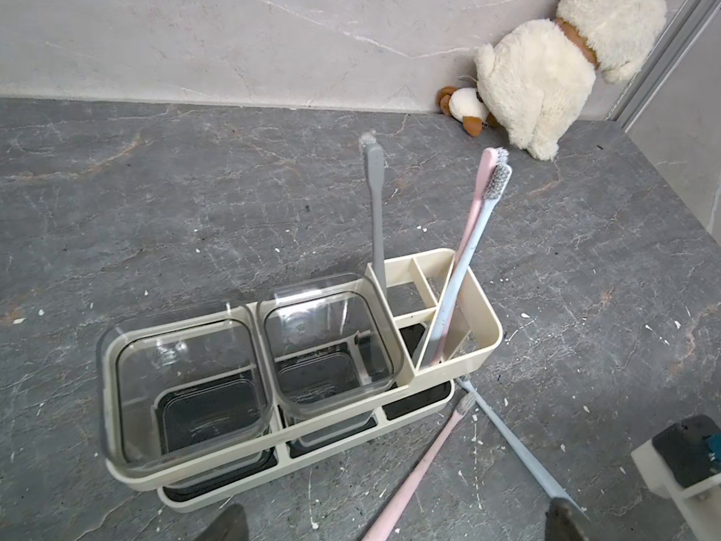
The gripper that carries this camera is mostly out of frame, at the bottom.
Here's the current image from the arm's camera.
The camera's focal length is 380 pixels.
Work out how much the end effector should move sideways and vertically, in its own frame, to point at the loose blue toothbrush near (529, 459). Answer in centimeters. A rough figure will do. 11 cm right, 17 cm down
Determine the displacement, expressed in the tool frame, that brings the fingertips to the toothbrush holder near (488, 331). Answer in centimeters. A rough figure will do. 6 cm right, 4 cm down, 17 cm forward
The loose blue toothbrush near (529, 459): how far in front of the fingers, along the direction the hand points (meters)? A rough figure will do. 0.18 m
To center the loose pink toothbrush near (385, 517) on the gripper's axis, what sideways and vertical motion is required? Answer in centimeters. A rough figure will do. 1 cm left, 17 cm down
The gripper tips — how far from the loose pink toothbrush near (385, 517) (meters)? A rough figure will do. 0.21 m
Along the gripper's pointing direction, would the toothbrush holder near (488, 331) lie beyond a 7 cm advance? yep
